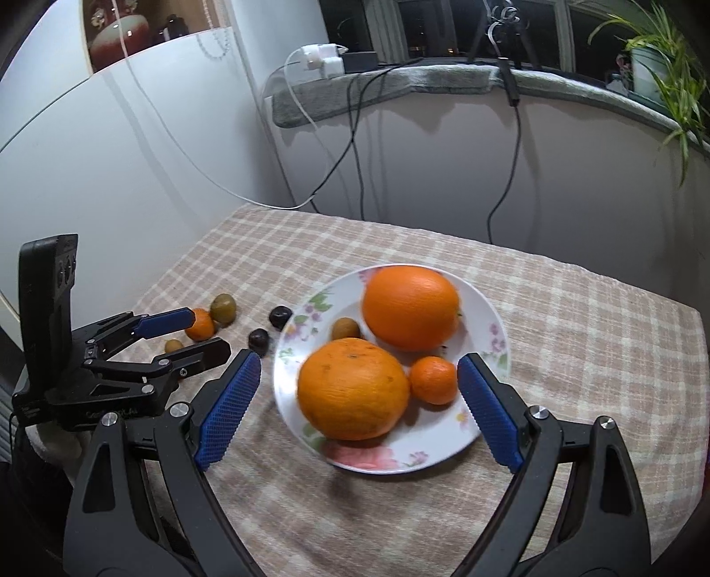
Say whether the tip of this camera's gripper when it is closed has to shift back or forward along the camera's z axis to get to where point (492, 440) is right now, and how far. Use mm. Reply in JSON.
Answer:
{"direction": "back", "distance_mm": 57}

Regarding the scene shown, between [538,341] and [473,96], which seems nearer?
[538,341]

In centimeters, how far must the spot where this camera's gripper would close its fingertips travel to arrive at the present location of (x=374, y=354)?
3.7

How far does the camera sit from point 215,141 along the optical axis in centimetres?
43.1

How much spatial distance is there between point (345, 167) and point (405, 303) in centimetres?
40.6

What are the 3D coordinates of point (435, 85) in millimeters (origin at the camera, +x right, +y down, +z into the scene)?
(109, -273, 300)

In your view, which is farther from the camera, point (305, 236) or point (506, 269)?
point (305, 236)

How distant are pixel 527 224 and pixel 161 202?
62.8 cm

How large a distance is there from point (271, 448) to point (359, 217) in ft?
1.612

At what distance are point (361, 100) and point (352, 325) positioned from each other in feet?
1.195

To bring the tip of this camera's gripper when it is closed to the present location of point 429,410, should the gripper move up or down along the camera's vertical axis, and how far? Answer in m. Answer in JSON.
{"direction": "down", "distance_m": 0.057}

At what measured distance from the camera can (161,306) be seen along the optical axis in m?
0.339

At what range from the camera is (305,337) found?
0.743 feet

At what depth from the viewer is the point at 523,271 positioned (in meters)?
0.254

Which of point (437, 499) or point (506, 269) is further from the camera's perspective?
point (506, 269)

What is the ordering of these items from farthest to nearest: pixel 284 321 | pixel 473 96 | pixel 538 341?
pixel 473 96
pixel 284 321
pixel 538 341

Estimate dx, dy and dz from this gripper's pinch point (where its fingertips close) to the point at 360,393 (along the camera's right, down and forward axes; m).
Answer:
(0.001, 0.025, 0.011)

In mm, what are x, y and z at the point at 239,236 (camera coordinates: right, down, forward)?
(-197, -73, 425)

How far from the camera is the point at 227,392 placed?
8.2 cm

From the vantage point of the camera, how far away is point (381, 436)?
163 mm

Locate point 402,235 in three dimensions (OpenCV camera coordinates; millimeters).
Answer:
(57, -56, 337)

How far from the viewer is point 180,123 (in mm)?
354

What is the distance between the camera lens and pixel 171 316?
0.649 ft

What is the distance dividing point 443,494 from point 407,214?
0.468 m

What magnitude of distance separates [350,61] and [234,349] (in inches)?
18.66

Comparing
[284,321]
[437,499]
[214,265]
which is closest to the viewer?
[437,499]

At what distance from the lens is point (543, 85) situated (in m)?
0.221
